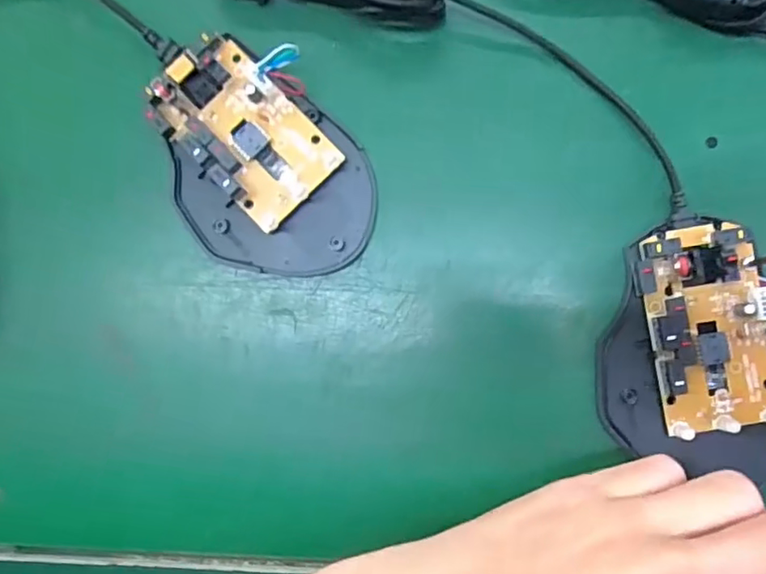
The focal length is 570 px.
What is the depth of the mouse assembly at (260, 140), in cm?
22.9
